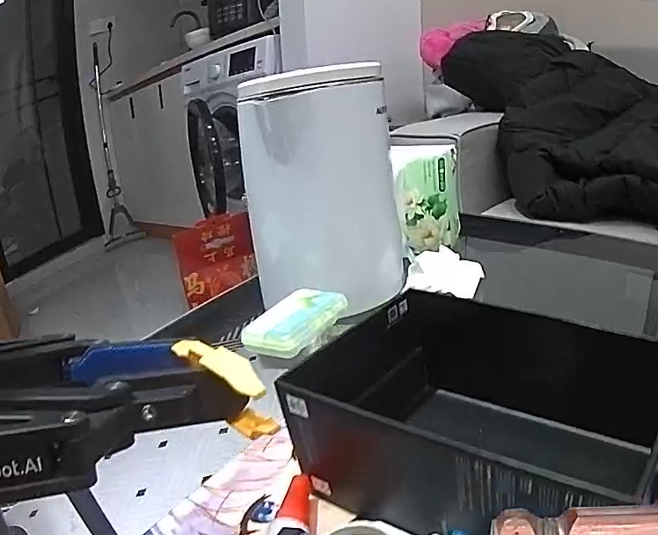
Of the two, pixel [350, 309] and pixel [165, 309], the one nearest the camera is pixel [350, 309].
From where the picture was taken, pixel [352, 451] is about 23.6 cm away.
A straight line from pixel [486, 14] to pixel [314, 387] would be 172.0 cm long.
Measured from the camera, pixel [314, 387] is 27.6 cm away.
